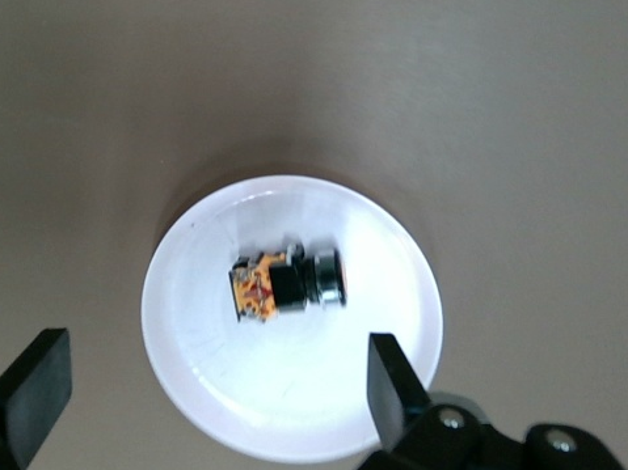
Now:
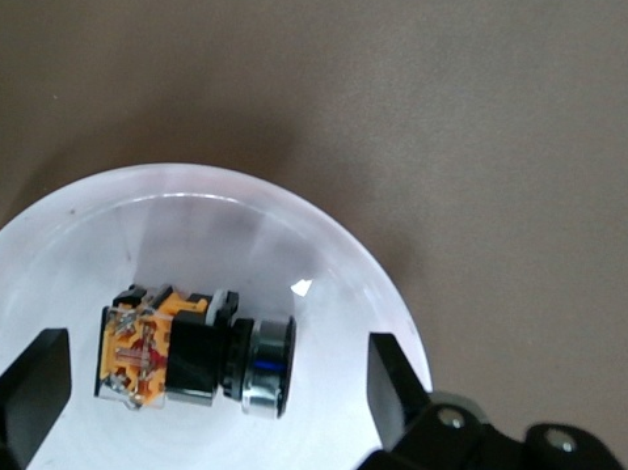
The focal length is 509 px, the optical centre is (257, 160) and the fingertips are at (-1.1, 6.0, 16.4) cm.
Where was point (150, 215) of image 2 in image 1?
[237, 213]
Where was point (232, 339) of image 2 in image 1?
[305, 270]
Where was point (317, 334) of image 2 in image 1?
[355, 253]
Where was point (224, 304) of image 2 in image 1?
[295, 252]
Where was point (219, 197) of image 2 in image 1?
[275, 191]
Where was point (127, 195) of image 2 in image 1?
[221, 206]
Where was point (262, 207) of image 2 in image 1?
[302, 190]
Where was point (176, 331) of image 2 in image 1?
[272, 274]
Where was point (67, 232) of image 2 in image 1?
[193, 238]
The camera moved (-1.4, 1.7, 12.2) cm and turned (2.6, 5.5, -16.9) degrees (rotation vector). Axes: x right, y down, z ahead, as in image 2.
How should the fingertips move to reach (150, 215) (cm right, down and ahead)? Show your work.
In image 1: (237, 213)
Lens distortion: small, but the shift is too small to rely on once the turn is undone
Estimated depth ≈ 19.0 cm
Right of the camera = (x − centre x) × depth / focal length = (150 − 257) × 19.0 / 509 = -4.0 cm
Down from the camera = (y − centre y) × depth / focal length = (215 − 160) × 19.0 / 509 = 2.1 cm
From the fingertips = (right, down, depth) − fingertips = (-4.0, 2.1, 19.0) − (-1.1, 6.0, 16.4) = (-2.9, -3.9, 2.6) cm
Would the fingertips close on that exact spot? no
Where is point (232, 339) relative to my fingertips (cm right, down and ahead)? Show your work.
In image 1: (305, 270)
Lens distortion: small
Without the rotation = (305, 270) rotated by (-2.6, -5.5, 16.9) degrees = (219, 296)
Shift in y = 296 − 339 = -43 px
Pixels from centre = 296 − 160 = 136 px
Depth = (focal length × move down − pixels from centre × move ahead) / shift = (509 × 1.7 − 136 × 12.2) / (-43) = (865.3 − 1659.2) / (-43) = -793.9 / (-43) = 18.5 cm
Right of the camera = (x − centre x) × depth / focal length = (232 − 257) × 18.5 / 509 = -0.9 cm
Down from the camera = (y − centre y) × depth / focal length = (339 − 160) × 18.5 / 509 = 6.5 cm
From the fingertips = (right, down, depth) − fingertips = (-0.9, 6.5, 18.5) − (-1.1, 6.0, 16.4) = (0.2, 0.5, 2.1) cm
Would the fingertips close on that exact spot? no
